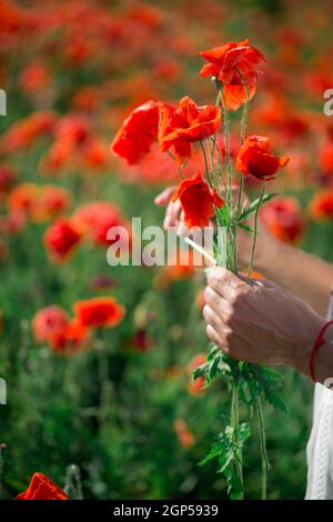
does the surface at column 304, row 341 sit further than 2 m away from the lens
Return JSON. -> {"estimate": false}
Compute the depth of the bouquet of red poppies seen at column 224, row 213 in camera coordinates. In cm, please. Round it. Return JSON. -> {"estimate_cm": 104}
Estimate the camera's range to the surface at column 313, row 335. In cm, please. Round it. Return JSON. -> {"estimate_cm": 103}
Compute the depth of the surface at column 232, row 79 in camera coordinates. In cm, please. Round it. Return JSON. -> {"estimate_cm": 104}
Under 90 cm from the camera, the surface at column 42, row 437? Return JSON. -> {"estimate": false}
